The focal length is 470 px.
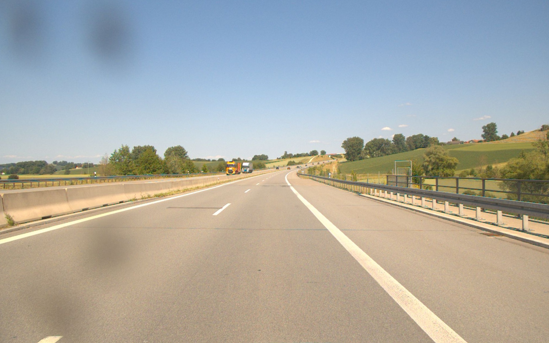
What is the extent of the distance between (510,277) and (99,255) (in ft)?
22.5

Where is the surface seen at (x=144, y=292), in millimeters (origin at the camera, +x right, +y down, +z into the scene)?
(-1620, 1437, 5917)

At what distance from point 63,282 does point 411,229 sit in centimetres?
894

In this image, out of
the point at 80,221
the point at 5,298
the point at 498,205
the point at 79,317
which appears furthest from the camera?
the point at 80,221

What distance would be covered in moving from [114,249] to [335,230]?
5630 mm

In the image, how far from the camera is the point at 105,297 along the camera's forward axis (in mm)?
5763

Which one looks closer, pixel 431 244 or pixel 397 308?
pixel 397 308

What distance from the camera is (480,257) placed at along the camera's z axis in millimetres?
8557

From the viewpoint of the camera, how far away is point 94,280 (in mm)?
6681

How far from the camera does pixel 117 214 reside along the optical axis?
16327 millimetres

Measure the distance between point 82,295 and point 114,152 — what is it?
77710mm

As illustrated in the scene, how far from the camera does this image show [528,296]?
19.3 feet

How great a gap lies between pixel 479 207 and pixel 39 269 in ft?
39.5

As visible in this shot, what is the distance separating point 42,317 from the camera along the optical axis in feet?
16.1

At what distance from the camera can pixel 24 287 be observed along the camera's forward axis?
625 centimetres

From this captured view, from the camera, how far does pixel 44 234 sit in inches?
442

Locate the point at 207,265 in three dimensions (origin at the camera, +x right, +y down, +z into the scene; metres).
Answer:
(-1.09, 1.46, 7.70)

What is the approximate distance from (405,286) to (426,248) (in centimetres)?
338

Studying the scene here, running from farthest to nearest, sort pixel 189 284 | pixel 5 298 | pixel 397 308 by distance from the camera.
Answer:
pixel 189 284, pixel 5 298, pixel 397 308

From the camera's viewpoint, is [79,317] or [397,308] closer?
[79,317]

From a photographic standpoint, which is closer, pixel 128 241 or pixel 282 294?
pixel 282 294

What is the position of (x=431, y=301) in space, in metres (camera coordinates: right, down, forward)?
(1.88, 1.49, 5.64)

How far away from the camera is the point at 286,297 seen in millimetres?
5891
